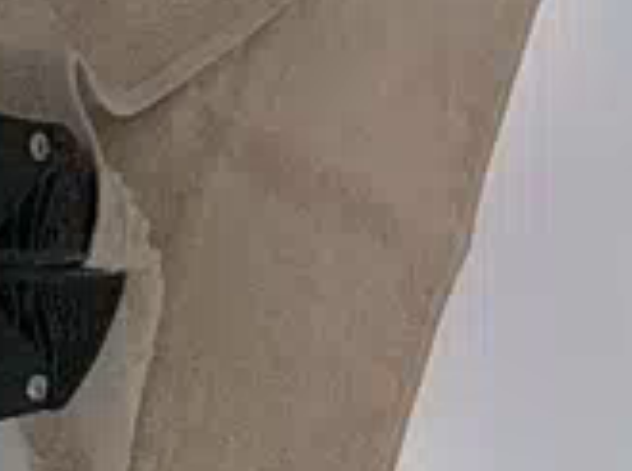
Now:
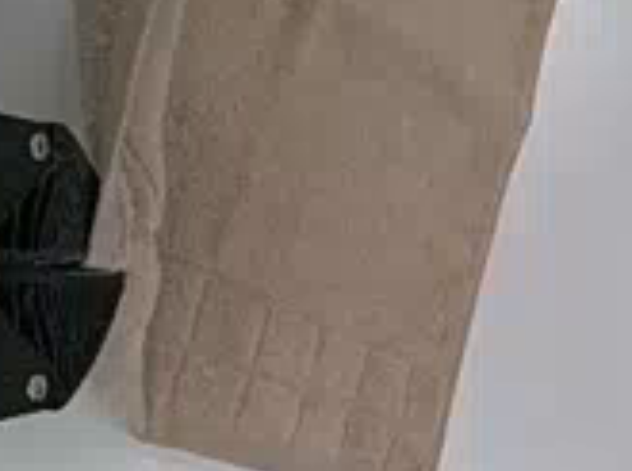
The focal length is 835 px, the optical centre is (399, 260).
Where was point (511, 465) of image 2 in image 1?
[544, 413]
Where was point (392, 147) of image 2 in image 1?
[407, 121]
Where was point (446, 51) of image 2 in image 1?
[447, 28]
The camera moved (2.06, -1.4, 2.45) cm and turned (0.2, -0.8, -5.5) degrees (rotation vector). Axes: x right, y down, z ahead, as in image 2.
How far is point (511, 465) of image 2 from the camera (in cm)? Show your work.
Match in image 1: (544, 413)
Lens distortion: small
With the camera's turn undone = (544, 413) rotated by (-0.2, 0.8, 5.5) degrees = (541, 430)
Parallax in y = 430 − 465 = -35 px
Pixels from centre = 430 − 260 = 170 px
Depth = (focal length × move down − pixels from centre × move ahead) / parallax = (835 × (-1.4) − 170 × 2.45) / (-35) = (-1169 − 416.5) / (-35) = -1585.5 / (-35) = 45.3 cm
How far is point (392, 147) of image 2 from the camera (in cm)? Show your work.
Match in image 1: (407, 121)
Lens distortion: small
With the camera's turn undone = (407, 121) rotated by (-0.2, 0.8, 5.5) degrees = (432, 126)
Parallax in x = 432 − 392 = 40 px
Pixels from centre = 432 − 399 = 33 px
Depth = (focal length × move right − pixels from centre × move ahead) / parallax = (835 × 2.06 − 33 × 2.45) / 40 = (1720.1 − 80.85) / 40 = 1639.25 / 40 = 41.0 cm
